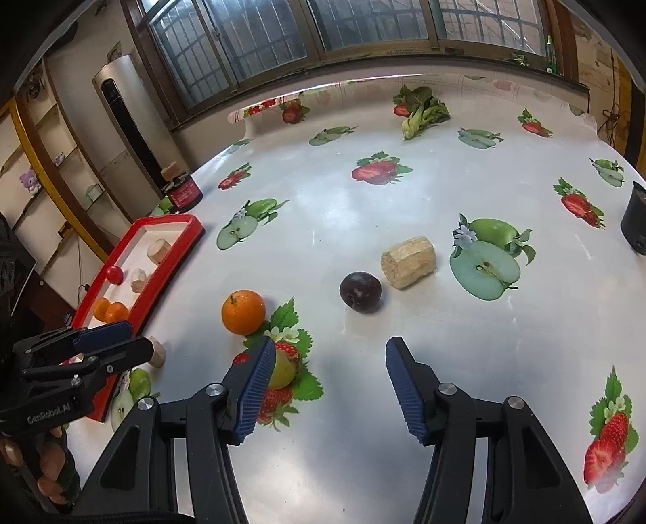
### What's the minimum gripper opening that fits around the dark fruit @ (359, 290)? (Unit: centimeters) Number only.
3

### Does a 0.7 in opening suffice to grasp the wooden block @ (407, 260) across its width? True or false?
False.

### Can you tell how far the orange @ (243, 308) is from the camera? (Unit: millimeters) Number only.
170

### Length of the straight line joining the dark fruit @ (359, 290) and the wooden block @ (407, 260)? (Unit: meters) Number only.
0.04

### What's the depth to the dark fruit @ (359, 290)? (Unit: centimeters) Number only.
16

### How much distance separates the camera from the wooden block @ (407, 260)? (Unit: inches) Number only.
6

